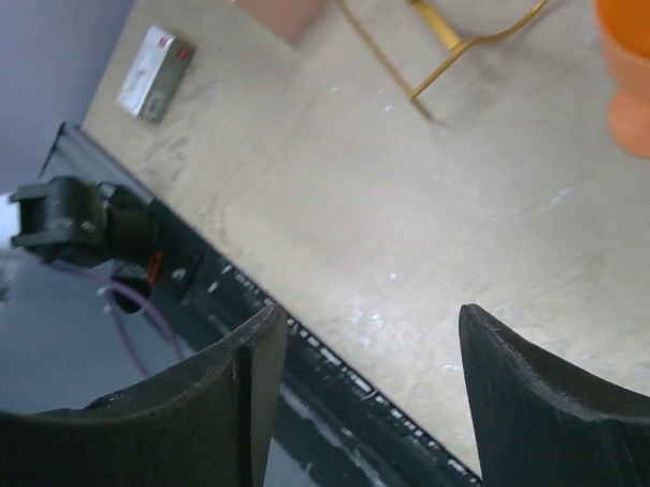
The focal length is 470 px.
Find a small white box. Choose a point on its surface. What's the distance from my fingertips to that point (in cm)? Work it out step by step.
Where the fingertips would meet: at (372, 311), depth ~ 15.0 cm
Small white box: at (156, 73), depth ~ 58.0 cm
Forward = object depth - fingertip depth = 58.0 - 15.0 = 43.0 cm
Right of the fingertips ~ -27.7 cm
Down from the fingertips ~ -25.6 cm
Total distance = sqrt(forward**2 + right**2 + down**2) = sqrt(43.0**2 + (-27.7)**2 + (-25.6)**2) = 57.2 cm
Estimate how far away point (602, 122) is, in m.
0.37
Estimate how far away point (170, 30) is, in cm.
62.3
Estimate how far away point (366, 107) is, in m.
0.47
